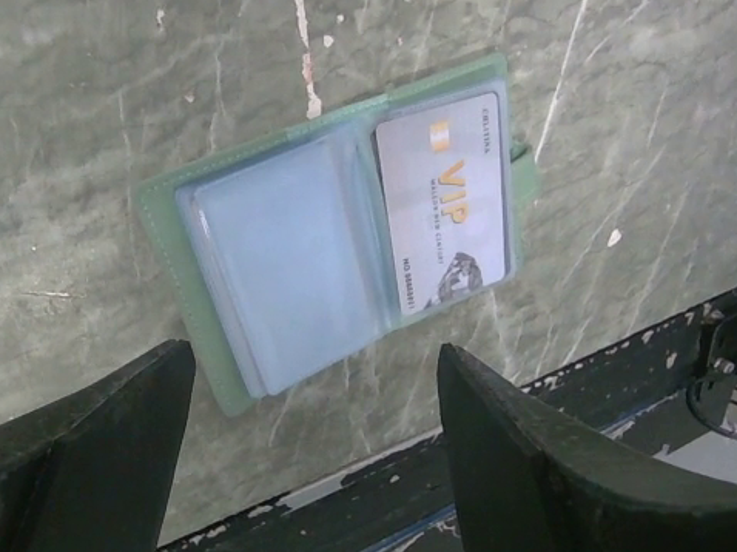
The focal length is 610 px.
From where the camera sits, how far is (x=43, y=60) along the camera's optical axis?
173 mm

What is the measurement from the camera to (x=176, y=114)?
19.8cm

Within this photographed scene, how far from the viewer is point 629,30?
288mm

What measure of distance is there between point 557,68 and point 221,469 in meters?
0.23

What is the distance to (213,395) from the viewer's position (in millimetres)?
243

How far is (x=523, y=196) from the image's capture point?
27.4cm

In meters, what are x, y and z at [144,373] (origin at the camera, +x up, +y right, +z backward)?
(-0.019, -0.043, -0.113)

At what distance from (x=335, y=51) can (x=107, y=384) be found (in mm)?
155

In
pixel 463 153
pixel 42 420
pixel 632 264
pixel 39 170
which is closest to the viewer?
pixel 42 420

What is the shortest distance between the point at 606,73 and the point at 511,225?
0.09 meters

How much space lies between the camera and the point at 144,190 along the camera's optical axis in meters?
0.20

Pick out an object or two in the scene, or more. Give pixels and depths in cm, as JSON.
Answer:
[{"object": "pale VIP card", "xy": [444, 201], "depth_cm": 25.1}, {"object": "card holder", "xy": [310, 241], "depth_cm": 22.6}]

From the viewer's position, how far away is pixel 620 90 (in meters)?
0.30

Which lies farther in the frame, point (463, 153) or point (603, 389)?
point (603, 389)

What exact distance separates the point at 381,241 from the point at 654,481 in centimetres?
18.2

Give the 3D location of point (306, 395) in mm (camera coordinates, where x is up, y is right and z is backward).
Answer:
(-53, -28, -268)

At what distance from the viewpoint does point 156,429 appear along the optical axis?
11.4cm

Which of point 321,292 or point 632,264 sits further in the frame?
point 632,264
